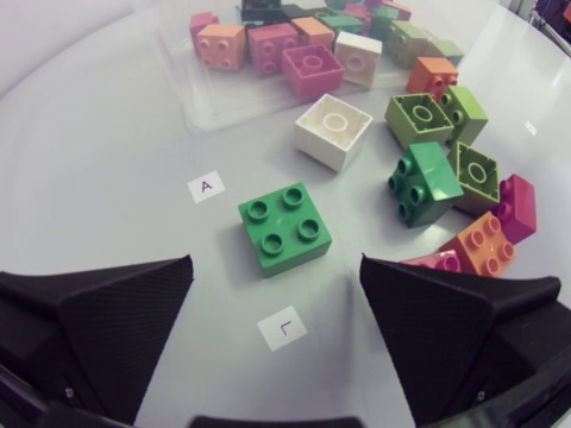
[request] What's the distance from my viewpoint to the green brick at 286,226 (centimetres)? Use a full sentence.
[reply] The green brick at 286,226 appears at a camera distance of 11.4 cm.
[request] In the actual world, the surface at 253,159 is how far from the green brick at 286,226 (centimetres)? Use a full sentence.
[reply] The distance of the surface at 253,159 from the green brick at 286,226 is about 5.5 cm.
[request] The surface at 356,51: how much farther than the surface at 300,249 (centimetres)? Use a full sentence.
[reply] The depth of the surface at 356,51 exceeds that of the surface at 300,249 by 2.6 cm.
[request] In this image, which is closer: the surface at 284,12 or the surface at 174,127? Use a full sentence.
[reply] In the comparison between the surface at 284,12 and the surface at 174,127, the closer to the camera is the surface at 284,12.
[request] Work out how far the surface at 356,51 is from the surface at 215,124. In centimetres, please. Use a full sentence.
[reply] The estimated distance from the surface at 215,124 to the surface at 356,51 is 9.9 cm.
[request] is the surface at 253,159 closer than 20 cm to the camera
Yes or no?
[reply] yes
